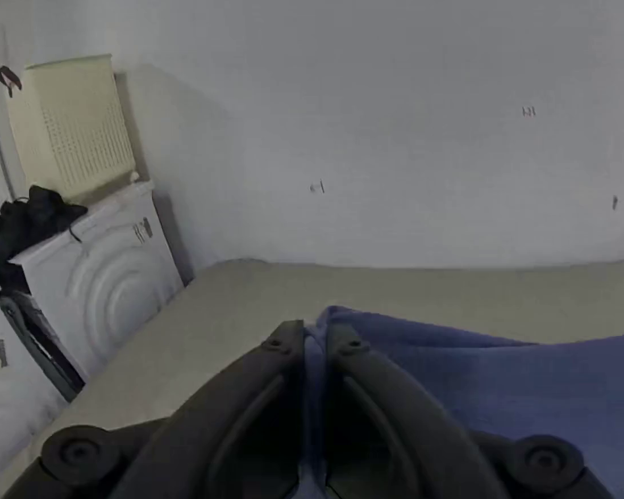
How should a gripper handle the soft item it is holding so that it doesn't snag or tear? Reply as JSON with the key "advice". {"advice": "Keep a firm but gentle pinch on it, move slowly, and avoid pulling hard if it catches on something."}
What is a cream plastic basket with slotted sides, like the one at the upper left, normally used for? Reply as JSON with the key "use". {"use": "holding or carrying laundry and other household items"}
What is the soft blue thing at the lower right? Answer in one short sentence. It is a piece of blue cloth.
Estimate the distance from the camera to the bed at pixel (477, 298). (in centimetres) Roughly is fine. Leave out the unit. 80
